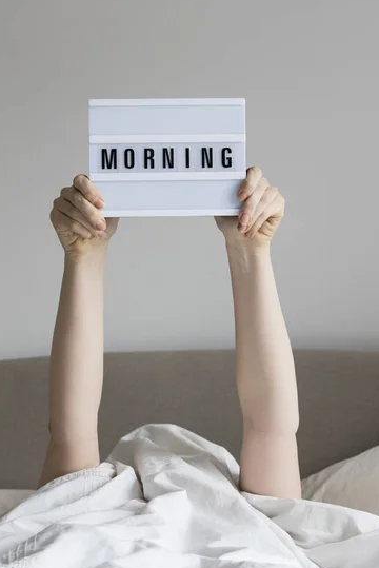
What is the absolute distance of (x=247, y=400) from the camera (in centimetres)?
142

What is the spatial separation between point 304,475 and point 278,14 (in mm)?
1156

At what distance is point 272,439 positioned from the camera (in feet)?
4.61

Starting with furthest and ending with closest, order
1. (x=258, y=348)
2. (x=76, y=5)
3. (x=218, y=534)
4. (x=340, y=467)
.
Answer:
(x=76, y=5) > (x=340, y=467) > (x=258, y=348) > (x=218, y=534)

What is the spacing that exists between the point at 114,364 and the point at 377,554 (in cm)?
106

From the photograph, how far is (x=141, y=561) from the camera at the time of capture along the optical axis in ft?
3.45

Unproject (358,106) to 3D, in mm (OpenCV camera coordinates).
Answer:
(435, -455, 2127)

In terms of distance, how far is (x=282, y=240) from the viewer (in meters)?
2.16

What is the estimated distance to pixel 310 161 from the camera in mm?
2138

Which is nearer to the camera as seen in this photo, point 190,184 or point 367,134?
point 190,184

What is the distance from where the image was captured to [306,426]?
6.61 ft

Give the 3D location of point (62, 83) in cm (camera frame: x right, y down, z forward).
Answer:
(-33, -52, 215)

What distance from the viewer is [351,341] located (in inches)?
86.0

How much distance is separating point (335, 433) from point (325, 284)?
398mm

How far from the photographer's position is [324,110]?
6.98ft

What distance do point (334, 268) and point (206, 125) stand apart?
925 mm

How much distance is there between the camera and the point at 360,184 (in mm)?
2139

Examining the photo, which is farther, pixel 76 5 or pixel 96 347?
pixel 76 5

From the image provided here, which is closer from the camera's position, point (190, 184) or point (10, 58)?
point (190, 184)

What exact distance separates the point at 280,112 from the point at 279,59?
0.13 metres

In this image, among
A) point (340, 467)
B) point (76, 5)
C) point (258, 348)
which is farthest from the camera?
point (76, 5)

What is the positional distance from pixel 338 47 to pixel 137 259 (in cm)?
75

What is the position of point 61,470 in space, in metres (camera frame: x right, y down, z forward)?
(-0.22, 0.33, 1.45)
